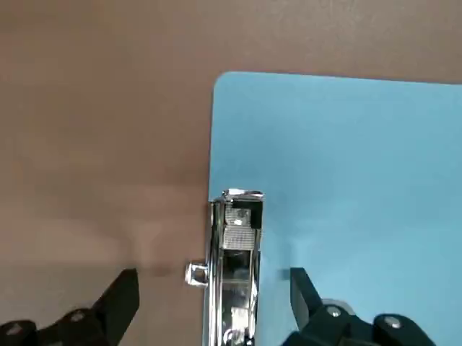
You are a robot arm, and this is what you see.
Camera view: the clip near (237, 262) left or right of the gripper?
Compared with the jaws, the clip near (237, 262) is off to the right.
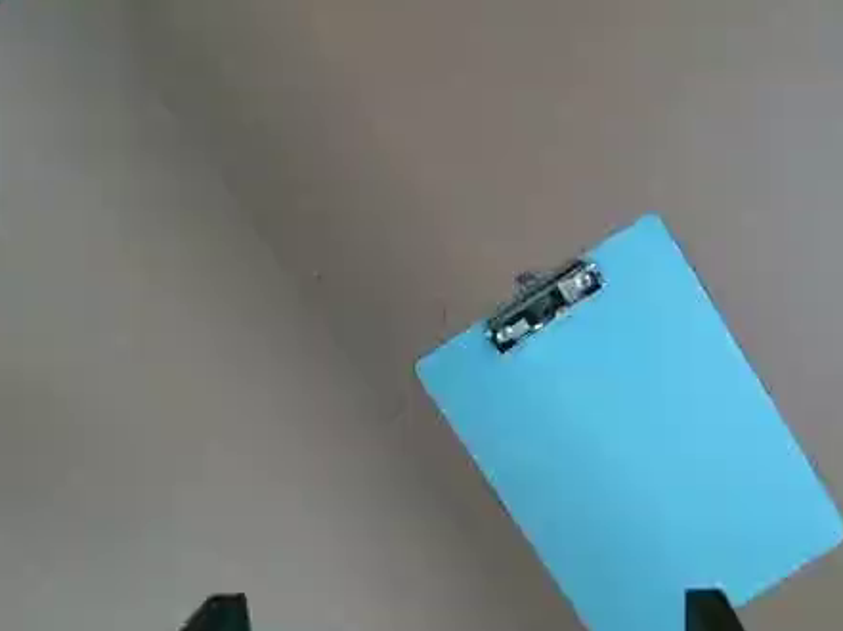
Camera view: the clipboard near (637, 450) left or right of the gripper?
Compared with the jaws, the clipboard near (637, 450) is off to the right.
